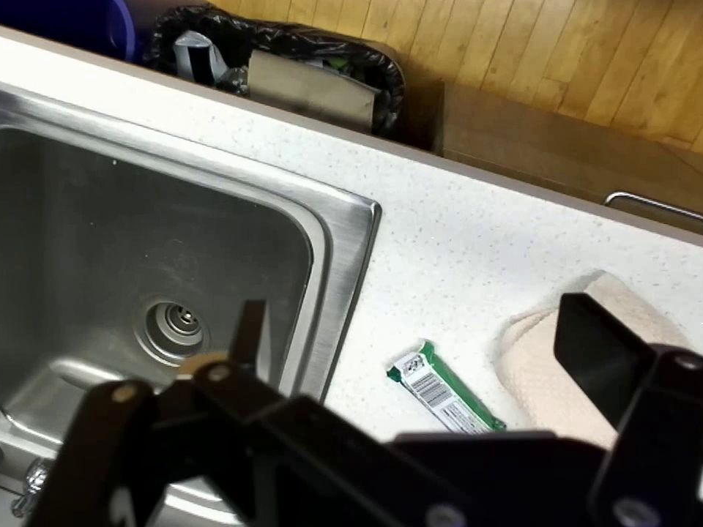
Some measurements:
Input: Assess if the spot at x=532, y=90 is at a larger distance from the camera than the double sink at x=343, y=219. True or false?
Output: True
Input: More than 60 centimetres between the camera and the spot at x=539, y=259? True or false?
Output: False
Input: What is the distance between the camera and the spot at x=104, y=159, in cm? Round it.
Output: About 49 centimetres.
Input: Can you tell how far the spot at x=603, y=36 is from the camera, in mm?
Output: 1076 millimetres or so.
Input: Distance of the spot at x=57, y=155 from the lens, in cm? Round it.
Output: 50 centimetres, roughly.
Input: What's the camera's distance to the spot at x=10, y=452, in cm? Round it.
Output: Around 66 centimetres.
